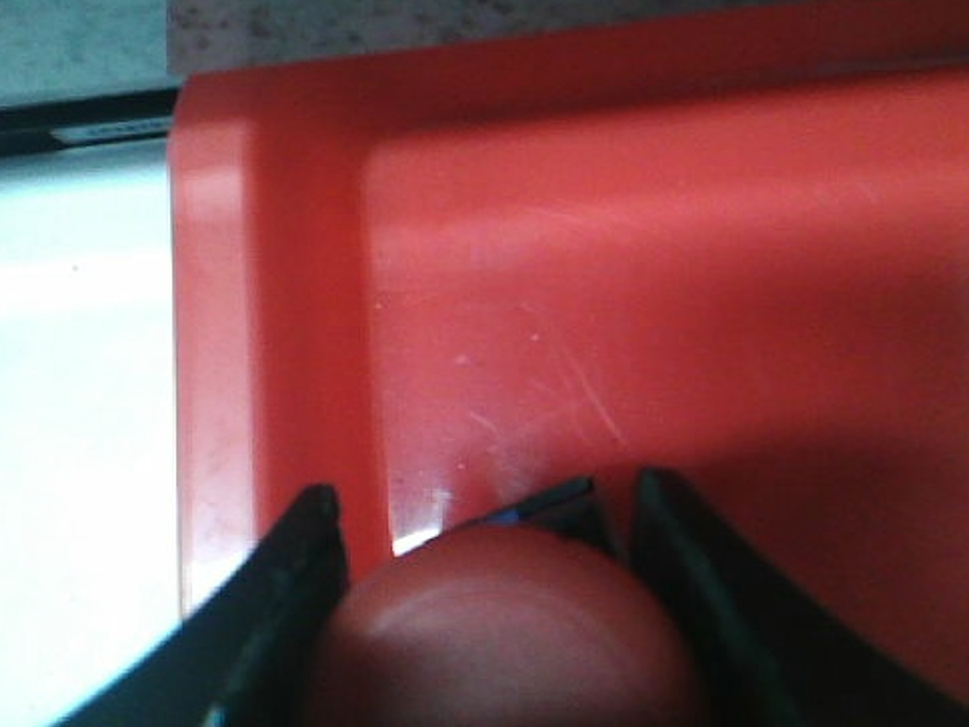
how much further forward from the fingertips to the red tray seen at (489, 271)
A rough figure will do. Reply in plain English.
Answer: Estimated 3 in.
